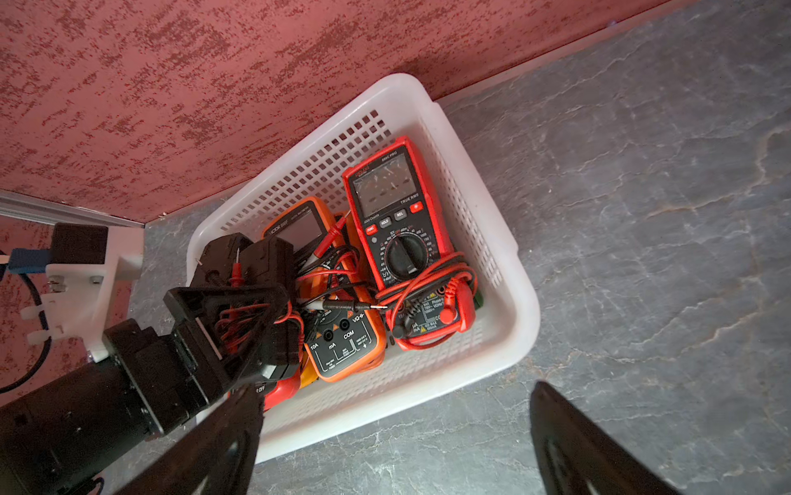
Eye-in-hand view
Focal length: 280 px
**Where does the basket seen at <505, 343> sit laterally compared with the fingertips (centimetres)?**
I'd say 7.6 centimetres to the right.

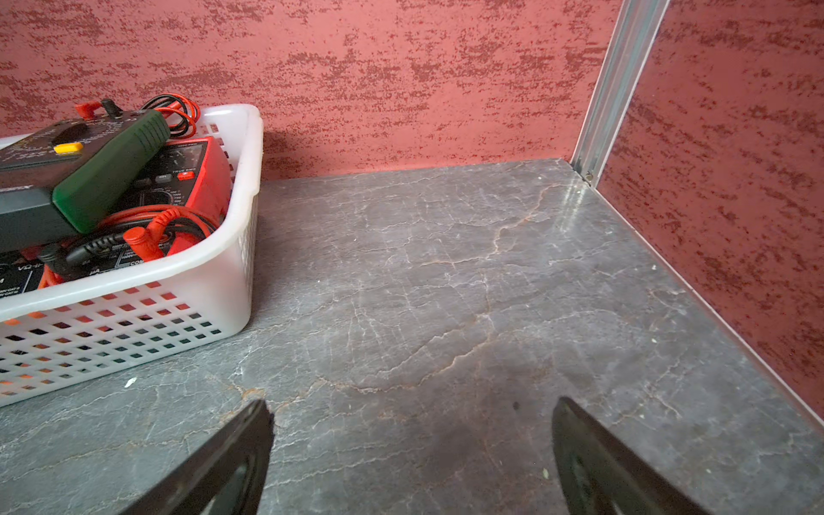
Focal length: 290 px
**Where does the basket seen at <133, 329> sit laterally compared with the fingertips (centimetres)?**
I'd say 17.4 centimetres to the left.

